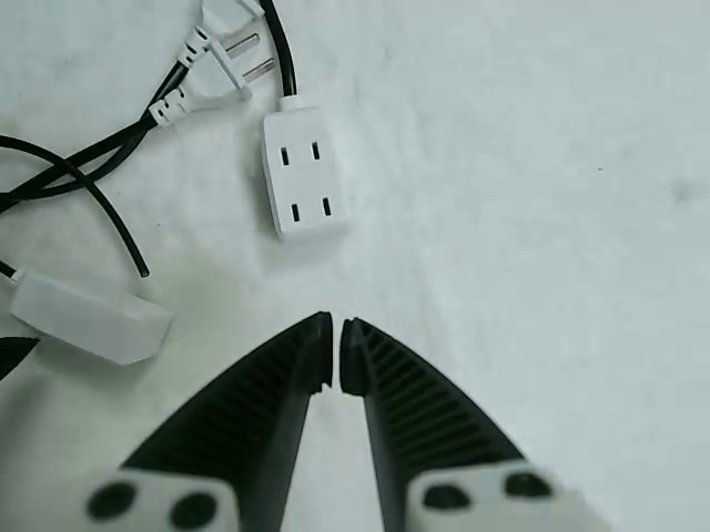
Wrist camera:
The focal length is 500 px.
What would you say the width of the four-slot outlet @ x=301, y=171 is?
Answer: About 2.7 cm.
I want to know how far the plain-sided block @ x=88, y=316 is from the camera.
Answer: About 18.7 cm from the camera.
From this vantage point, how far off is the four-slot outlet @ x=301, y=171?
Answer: Approximately 18.9 cm.
